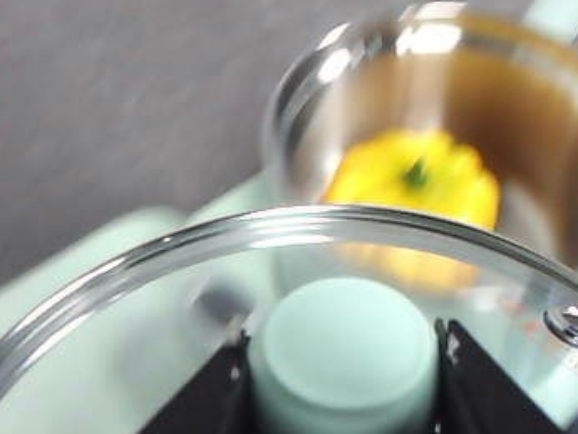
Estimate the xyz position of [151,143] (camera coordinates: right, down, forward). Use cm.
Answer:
(-8.8, -4.8, 49.8)

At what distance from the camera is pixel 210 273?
185 millimetres

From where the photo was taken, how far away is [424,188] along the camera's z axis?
33.5 cm

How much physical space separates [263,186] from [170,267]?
0.227 metres

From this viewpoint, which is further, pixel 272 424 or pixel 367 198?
pixel 367 198

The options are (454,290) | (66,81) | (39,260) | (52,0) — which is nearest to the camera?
(454,290)

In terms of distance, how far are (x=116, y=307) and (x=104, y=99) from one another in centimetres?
36.8

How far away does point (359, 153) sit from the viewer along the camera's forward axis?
0.358 metres

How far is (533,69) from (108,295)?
0.247m

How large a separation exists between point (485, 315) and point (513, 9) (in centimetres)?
45.4

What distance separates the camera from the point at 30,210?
467 mm

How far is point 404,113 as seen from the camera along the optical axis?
0.374 meters

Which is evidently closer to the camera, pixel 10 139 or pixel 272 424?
pixel 272 424

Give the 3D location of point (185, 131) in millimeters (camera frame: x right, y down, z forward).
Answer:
(-68, -56, 503)

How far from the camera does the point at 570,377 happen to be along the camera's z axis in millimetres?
171

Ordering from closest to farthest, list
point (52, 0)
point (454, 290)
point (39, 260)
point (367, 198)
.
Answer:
point (454, 290), point (367, 198), point (39, 260), point (52, 0)

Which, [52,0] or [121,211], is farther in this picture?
[52,0]

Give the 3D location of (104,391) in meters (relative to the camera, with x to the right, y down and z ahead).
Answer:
(-0.041, 0.038, 0.176)

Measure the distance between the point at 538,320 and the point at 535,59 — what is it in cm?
20.5

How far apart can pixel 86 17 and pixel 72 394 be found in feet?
1.491

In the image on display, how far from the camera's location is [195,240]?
0.183m

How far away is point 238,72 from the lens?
0.536m

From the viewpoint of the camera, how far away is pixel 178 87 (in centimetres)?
52.9
